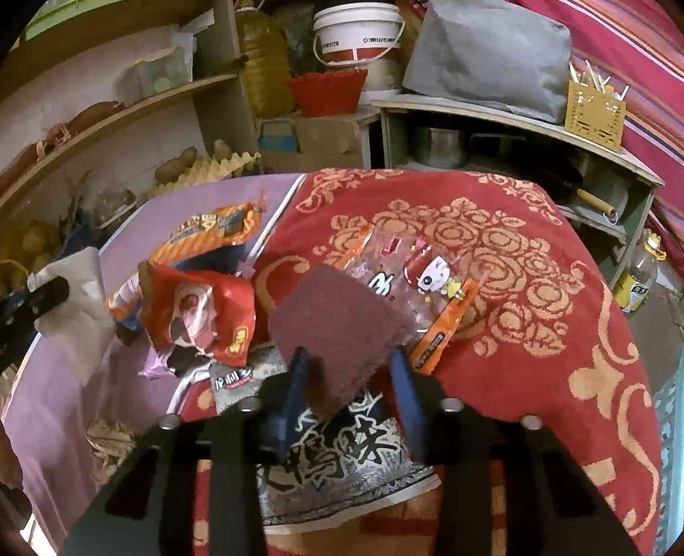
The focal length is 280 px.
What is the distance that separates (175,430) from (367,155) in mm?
642

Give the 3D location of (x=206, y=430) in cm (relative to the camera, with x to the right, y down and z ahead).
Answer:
(-4.2, 4.6, 6.7)

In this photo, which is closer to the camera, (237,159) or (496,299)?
(496,299)

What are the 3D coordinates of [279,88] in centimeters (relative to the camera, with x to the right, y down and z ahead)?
(-21.0, -62.2, 73.5)

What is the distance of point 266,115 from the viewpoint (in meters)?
0.730

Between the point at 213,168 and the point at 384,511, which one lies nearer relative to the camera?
the point at 384,511

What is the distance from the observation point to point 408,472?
0.345ft

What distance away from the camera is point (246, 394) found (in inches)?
5.35

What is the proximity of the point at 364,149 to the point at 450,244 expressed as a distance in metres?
0.437

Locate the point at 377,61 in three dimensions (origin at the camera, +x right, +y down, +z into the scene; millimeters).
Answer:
(104, -673, 653)

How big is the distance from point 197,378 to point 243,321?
0.056 m

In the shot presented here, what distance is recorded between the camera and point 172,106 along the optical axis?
0.634 metres

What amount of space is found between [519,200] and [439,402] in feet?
0.986

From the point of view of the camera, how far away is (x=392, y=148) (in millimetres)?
680

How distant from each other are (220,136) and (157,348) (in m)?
0.823

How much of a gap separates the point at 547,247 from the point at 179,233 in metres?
0.306

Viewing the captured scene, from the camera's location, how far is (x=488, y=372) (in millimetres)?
140

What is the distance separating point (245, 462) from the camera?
0.053 metres

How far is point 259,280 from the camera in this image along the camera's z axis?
0.226 metres

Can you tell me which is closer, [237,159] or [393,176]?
[393,176]

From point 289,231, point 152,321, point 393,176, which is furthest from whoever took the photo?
point 393,176

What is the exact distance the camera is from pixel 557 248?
205 millimetres

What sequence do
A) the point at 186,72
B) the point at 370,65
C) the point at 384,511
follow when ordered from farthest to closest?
the point at 370,65
the point at 186,72
the point at 384,511
